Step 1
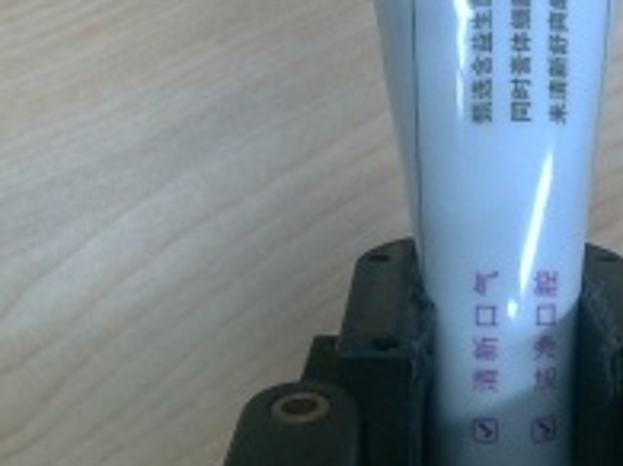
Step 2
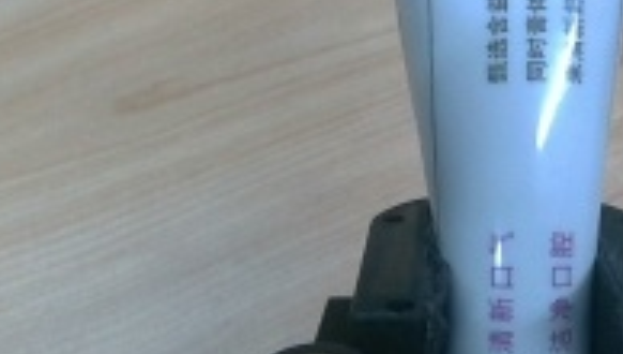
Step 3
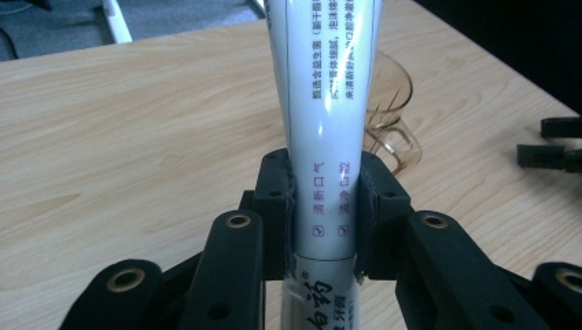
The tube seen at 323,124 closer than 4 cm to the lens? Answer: no
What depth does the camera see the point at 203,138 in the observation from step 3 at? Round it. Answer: Around 29 cm.
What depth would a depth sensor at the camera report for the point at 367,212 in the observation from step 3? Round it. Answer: I'd estimate 8 cm.
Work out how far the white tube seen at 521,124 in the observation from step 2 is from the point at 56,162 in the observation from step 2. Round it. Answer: Estimated: 18 cm.
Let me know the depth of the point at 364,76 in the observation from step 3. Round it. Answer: Close to 8 cm.
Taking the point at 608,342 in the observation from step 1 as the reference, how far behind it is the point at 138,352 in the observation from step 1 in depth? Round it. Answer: By about 10 cm.
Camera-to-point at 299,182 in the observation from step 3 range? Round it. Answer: That's 9 cm.
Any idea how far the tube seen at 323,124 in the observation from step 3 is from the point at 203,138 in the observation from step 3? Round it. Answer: 23 cm or so.
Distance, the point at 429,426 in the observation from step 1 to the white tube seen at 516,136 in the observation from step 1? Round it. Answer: approx 4 cm
